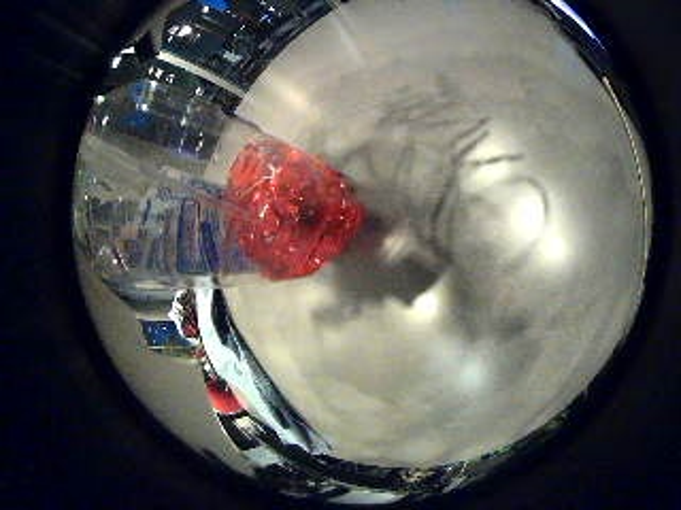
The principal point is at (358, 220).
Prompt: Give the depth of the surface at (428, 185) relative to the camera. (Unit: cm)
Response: about 8.8 cm

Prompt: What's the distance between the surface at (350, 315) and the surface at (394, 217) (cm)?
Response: about 7.2 cm

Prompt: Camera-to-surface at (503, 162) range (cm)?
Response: about 6.8 cm

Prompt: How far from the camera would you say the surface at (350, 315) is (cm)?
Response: about 9.7 cm

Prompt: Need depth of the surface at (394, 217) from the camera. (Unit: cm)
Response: about 9.4 cm

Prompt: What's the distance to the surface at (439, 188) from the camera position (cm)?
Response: about 8.5 cm

